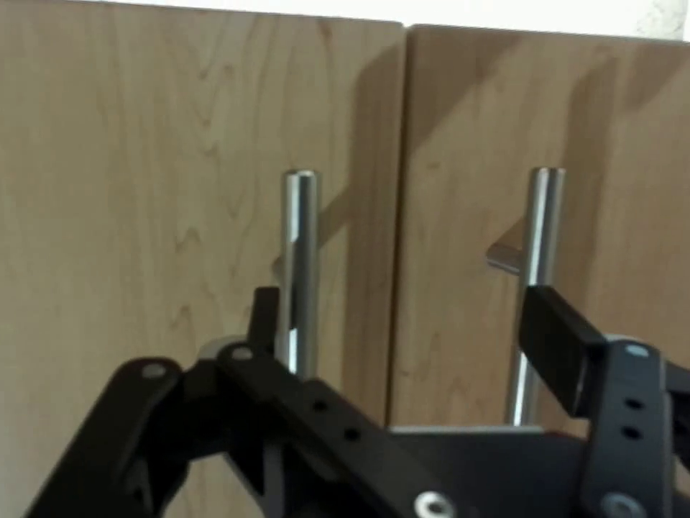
What's the depth of pixel x=573, y=134 in this frame? Answer in a sentence.
Answer: That's 228 millimeters.
If I drew a straight line from pixel x=460, y=419 to pixel x=264, y=270, how long would it be? Answer in a sentence.
Answer: It comes to 116 millimeters.
Looking at this photo, what's the depth of pixel x=62, y=129? Tell me briefly.
Answer: Depth: 169 millimeters.
closest to cam between pixel x=460, y=419 and pixel x=264, y=270? Answer in a sentence.
Answer: Pixel x=264, y=270 is closer.
the depth at pixel x=390, y=126? Answer in a sentence.
Answer: It's 204 millimeters away.
Next: depth of pixel x=555, y=68 minus depth of pixel x=110, y=132. Tell me briefly.
Answer: 45 millimeters, approximately.
